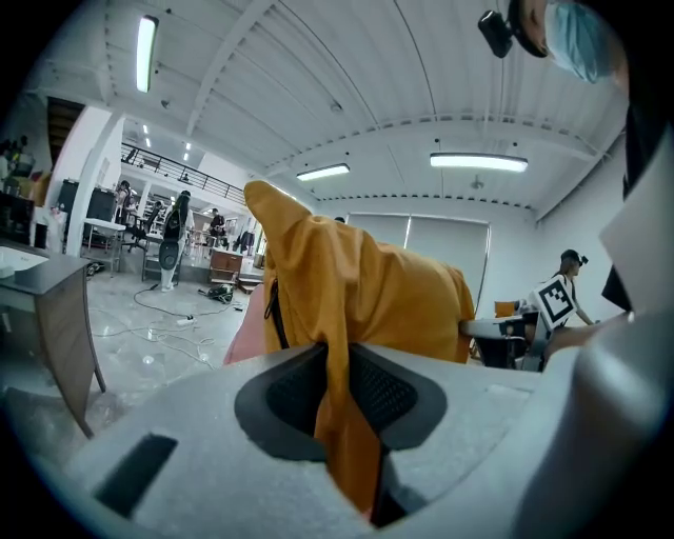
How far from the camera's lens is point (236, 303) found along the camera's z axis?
2.470 metres

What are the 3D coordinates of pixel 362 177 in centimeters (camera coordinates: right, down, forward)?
(54.3, -188.5, 309.3)

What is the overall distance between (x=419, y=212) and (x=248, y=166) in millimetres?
4037

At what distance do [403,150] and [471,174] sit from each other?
1.208 metres

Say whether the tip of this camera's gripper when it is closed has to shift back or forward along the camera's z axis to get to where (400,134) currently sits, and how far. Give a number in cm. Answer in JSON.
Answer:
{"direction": "forward", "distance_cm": 149.7}

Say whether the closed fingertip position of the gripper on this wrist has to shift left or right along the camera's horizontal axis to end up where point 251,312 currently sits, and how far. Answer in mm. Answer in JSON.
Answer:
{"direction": "left", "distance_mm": 277}

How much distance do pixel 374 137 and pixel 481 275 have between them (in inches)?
130.15

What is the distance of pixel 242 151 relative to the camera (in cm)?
267.8

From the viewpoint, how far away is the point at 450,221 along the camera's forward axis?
308.1 centimetres

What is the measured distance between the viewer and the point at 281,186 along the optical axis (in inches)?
150.19

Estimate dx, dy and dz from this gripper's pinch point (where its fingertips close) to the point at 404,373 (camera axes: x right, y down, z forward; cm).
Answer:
(2.7, 0.2, -4.0)

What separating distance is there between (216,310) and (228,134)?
3147 mm

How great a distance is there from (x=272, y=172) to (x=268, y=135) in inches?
40.44

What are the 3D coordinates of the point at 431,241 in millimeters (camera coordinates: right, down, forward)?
(2139, -559, 3290)

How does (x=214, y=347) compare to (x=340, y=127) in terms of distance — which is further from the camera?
(x=340, y=127)

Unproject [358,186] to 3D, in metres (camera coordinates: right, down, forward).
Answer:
(0.513, -1.906, 3.565)

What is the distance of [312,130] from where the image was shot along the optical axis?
1.988 m

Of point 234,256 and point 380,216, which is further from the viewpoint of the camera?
point 380,216

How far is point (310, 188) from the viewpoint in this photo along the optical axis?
13.828 feet

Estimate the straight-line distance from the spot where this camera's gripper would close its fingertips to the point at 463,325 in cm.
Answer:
21.9

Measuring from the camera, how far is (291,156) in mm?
2770

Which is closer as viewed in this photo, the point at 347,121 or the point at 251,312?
the point at 251,312

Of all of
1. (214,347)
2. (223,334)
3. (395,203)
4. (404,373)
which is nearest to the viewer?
(404,373)

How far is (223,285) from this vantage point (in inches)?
95.42

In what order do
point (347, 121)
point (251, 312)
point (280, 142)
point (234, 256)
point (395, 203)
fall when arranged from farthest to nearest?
1. point (395, 203)
2. point (234, 256)
3. point (280, 142)
4. point (347, 121)
5. point (251, 312)

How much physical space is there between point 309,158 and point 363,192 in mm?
1670

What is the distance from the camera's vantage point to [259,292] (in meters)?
0.558
